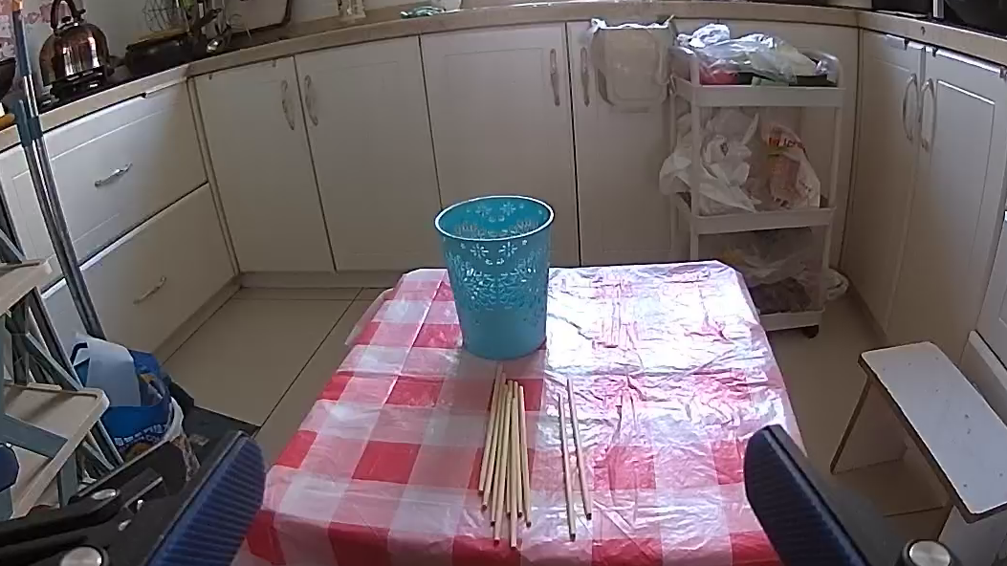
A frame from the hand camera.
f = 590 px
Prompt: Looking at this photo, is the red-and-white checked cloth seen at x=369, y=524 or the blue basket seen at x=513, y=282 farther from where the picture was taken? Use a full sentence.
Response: In this photo, of the red-and-white checked cloth seen at x=369, y=524 and the blue basket seen at x=513, y=282, the more distant one is the blue basket.

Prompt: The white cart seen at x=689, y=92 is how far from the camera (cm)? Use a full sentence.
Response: From where the picture was taken, the white cart seen at x=689, y=92 is about 113 cm away.

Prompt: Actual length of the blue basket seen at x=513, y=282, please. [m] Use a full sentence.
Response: Tip to tip, the blue basket seen at x=513, y=282 measures about 0.20 m.

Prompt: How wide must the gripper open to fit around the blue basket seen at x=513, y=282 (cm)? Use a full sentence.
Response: Side to side, the width of the blue basket seen at x=513, y=282 is about 11 cm.

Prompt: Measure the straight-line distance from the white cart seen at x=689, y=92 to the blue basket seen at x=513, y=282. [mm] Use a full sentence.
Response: The real-world distance between the white cart seen at x=689, y=92 and the blue basket seen at x=513, y=282 is approximately 730 mm.

